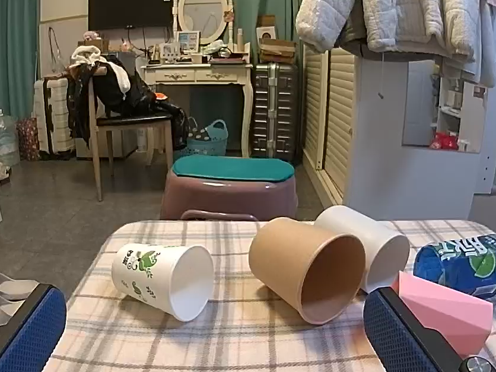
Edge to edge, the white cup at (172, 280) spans 0.057m.
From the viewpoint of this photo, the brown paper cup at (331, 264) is 0.343m away.
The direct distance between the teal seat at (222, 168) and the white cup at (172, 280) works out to 0.640m.
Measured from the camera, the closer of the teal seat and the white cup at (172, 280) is the white cup.
